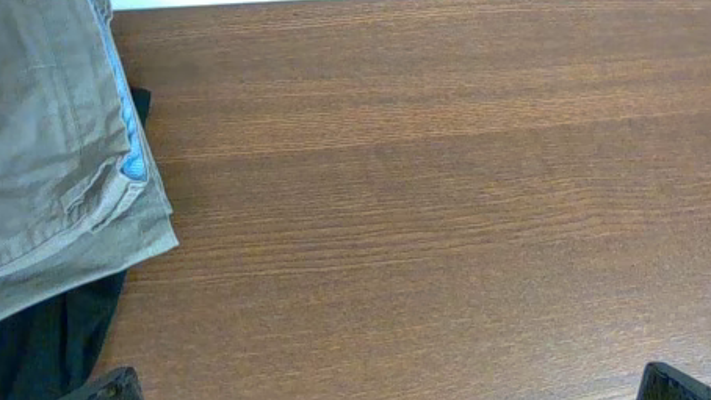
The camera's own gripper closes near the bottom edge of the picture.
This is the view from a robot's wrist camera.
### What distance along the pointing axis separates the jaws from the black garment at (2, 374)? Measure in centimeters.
18.6

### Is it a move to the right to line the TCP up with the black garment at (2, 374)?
nope

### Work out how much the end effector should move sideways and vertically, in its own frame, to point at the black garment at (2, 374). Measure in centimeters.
left 26.5 and down 17.5

